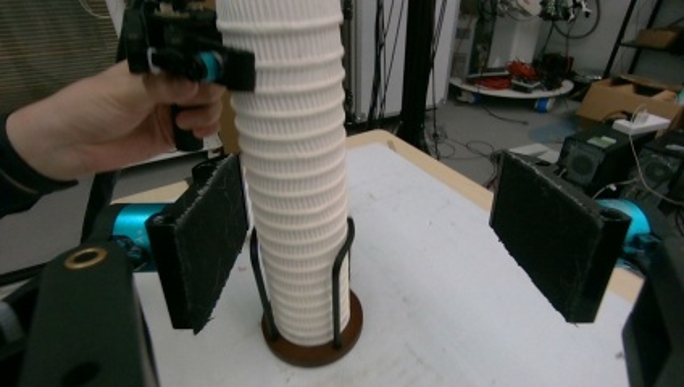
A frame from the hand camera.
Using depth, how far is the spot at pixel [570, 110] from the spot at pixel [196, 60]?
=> ~318.0 centimeters.
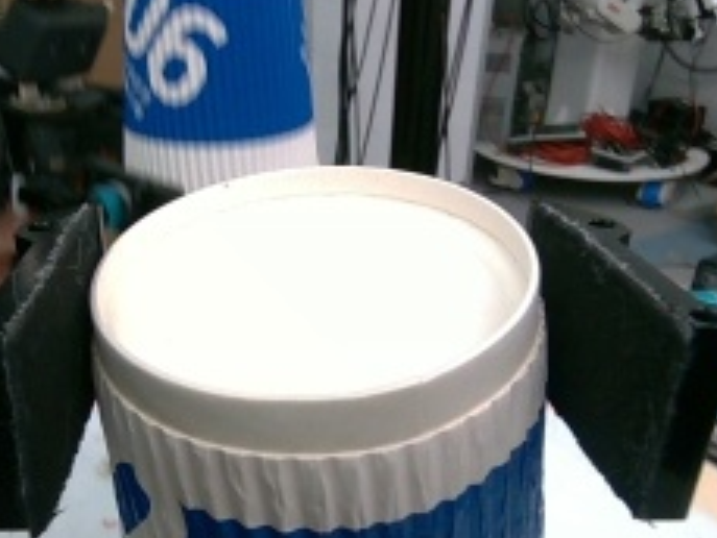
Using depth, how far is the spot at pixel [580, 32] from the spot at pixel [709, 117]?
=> ~89.3 centimeters.
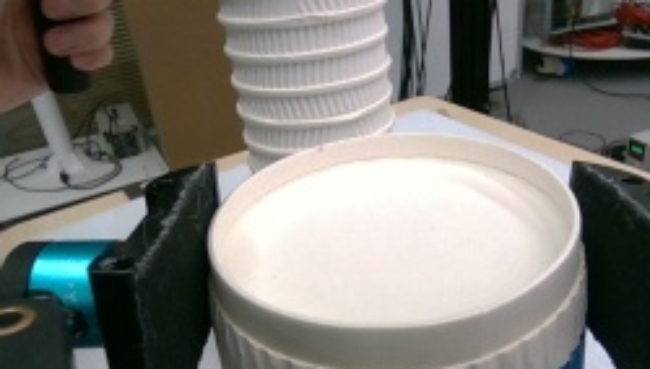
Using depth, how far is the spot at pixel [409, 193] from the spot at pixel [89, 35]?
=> ~27.4 centimeters.
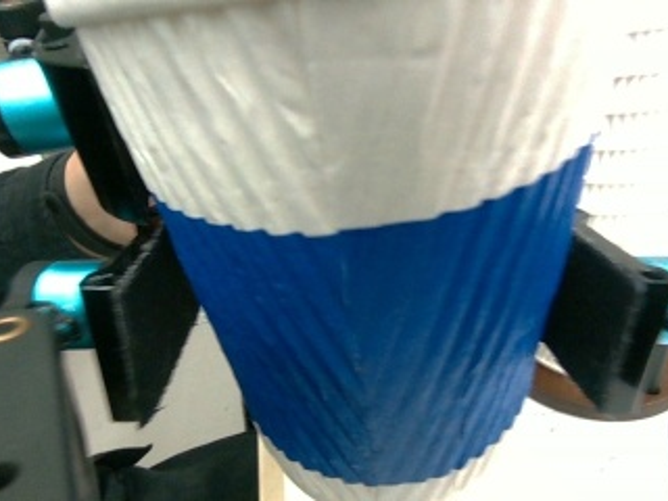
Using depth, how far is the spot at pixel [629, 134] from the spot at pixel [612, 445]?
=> ~15.1 centimeters.
